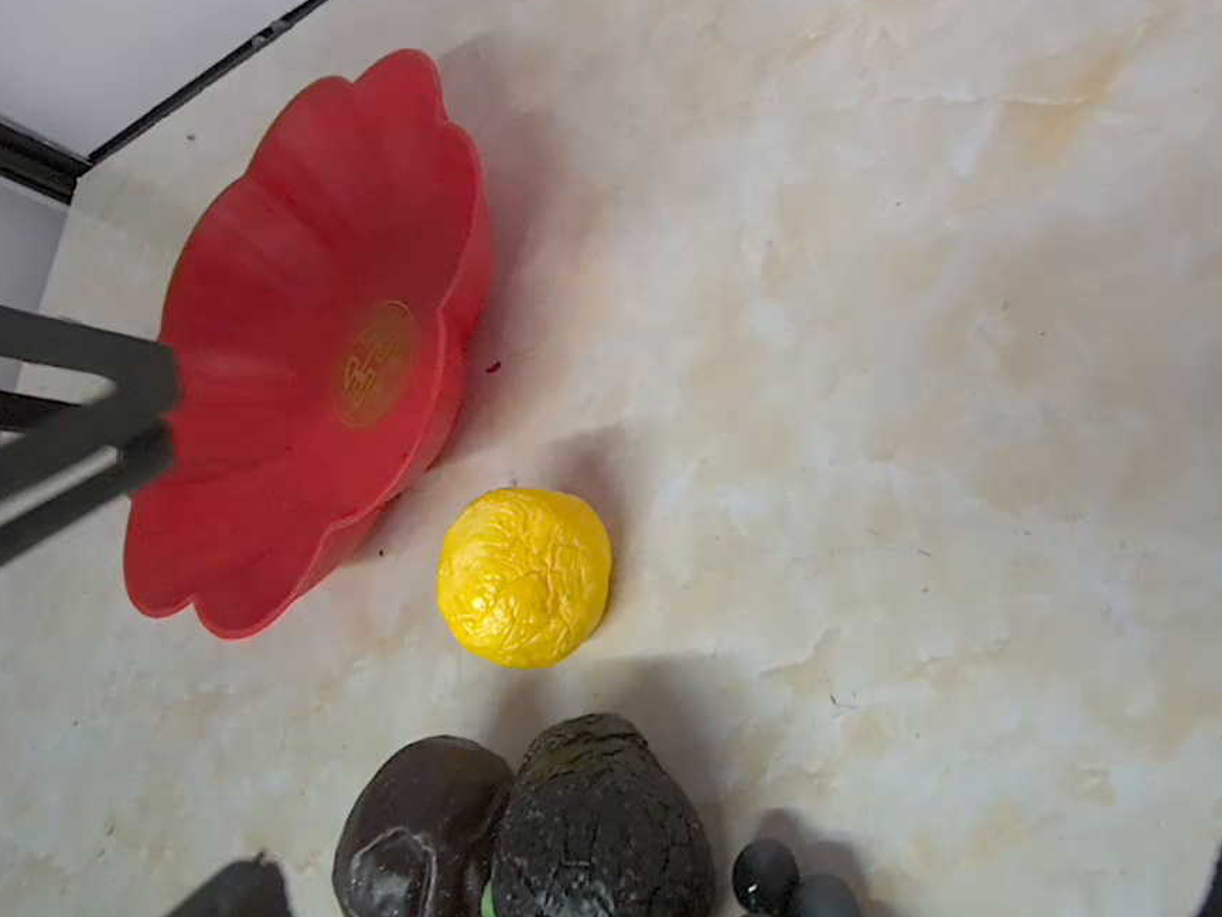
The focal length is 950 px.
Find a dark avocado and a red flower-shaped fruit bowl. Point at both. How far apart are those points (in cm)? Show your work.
Dark avocado: pixel (600, 868), depth ~ 24.3 cm
Red flower-shaped fruit bowl: pixel (335, 261), depth ~ 45.1 cm
Difference in the image plane ~ 22.9 cm
Depth difference = 45.1 - 24.3 = 20.8 cm
Total distance = sqrt(difference in the image plane**2 + depth difference**2) = sqrt(22.9**2 + 20.8**2) = 30.9 cm
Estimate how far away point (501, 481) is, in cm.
38.6
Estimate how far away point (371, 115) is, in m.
0.446
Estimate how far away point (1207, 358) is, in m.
0.249
